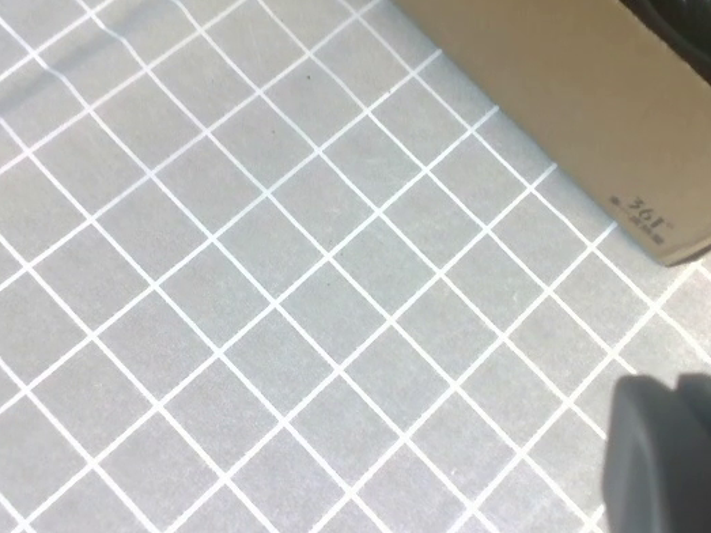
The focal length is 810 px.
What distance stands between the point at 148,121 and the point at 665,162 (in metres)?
0.268

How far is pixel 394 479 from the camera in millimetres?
408

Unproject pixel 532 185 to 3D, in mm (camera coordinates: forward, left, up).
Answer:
(475, -102, 47)

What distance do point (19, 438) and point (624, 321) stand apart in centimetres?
31.9

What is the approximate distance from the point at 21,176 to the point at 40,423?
0.421 ft

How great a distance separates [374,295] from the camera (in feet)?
1.433

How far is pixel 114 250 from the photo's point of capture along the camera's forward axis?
42.1 centimetres

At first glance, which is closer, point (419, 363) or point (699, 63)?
point (419, 363)

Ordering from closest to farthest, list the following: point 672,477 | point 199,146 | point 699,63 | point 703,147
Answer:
point 672,477 → point 703,147 → point 199,146 → point 699,63

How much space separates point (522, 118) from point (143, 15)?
22.3 cm

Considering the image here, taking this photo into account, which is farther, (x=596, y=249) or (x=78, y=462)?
(x=596, y=249)

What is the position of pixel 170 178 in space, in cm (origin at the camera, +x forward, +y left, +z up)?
(43.8, 9.9, 4.7)

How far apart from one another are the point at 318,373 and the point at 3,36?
250mm

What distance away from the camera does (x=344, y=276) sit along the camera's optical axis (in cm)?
43.7

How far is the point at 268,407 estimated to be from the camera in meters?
0.408

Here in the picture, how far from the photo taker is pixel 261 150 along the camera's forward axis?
1.485 ft

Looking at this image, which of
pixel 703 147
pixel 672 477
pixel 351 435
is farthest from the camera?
pixel 351 435

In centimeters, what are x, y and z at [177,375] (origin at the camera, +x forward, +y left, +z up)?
(40.6, 8.8, -5.4)

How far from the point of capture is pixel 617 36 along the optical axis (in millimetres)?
373

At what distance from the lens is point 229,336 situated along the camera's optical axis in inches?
16.39

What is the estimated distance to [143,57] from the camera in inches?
17.99

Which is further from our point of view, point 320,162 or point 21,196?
point 320,162

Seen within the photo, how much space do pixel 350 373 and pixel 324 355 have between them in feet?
0.053
